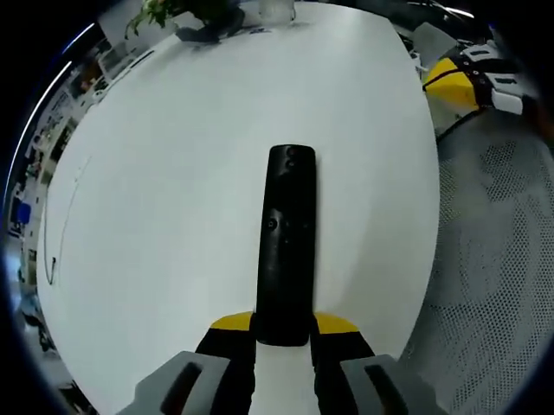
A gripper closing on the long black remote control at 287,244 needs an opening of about 4 cm.
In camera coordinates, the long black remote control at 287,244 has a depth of 12 cm.
